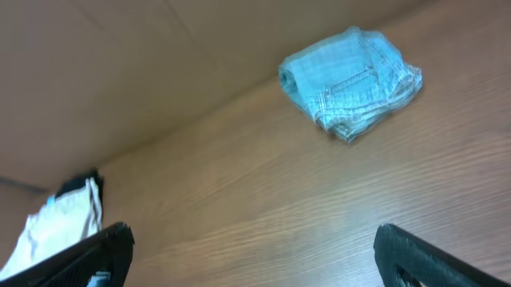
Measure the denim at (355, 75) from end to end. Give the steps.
Physical size: about 22.8 cm
Opposite edges: (302, 110), (396, 49)
Size in the image = sqrt((396 - 302)^2 + (110 - 49)^2) = 112 px
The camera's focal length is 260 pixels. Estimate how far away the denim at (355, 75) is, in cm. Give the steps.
Depth = focal length * physical size / size in the image = 260 * 22.8 / 112 = 52.9 cm
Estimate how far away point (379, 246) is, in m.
0.09
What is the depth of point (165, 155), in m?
0.76
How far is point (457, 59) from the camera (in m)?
0.51
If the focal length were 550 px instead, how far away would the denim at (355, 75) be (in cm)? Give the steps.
Depth = focal length * physical size / size in the image = 550 * 22.8 / 112 = 112.0 cm
